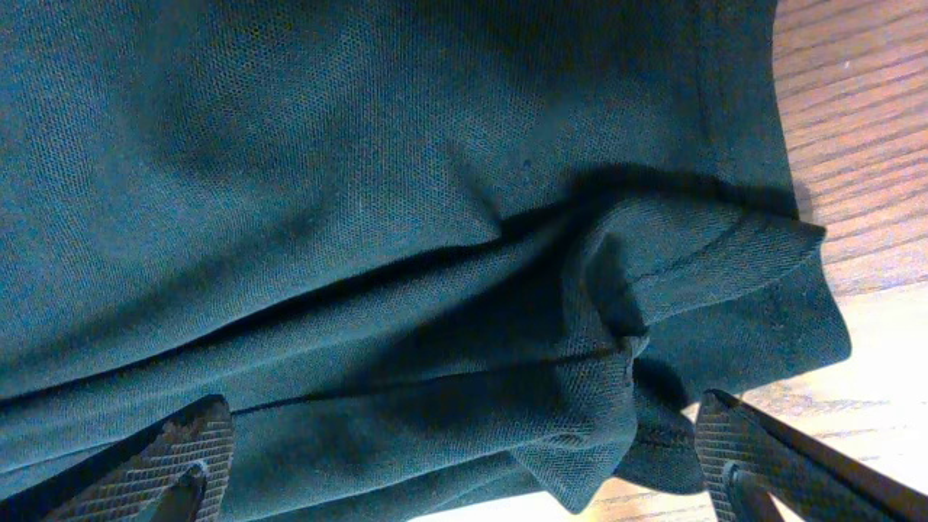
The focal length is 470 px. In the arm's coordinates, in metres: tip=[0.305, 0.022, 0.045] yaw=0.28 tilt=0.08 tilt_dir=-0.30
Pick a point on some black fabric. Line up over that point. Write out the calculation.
Black fabric: pixel (408, 219)
Where the gripper would land: (449, 298)
Error right in the picture: about -0.011 m
Error up in the picture: about 0.026 m
Picture right, in the arm's axes = (cos(yaw), sin(yaw)) = (cos(0.28), sin(0.28)) = (0.961, 0.276)
Picture up, in the arm's axes = (-sin(yaw), cos(yaw)) = (-0.276, 0.961)
Move = error right * picture right + error up * picture up = -0.011 * (0.961, 0.276) + 0.026 * (-0.276, 0.961) = (-0.018, 0.022) m
Goal = tip + move = (0.305, 0.022) + (-0.018, 0.022) = (0.287, 0.044) m
Distance to move = sqrt((-0.018)^2 + 0.022^2) = 0.028 m
Lined up before the move (within 0.02 m)? 0.028 >= 0.02, so no
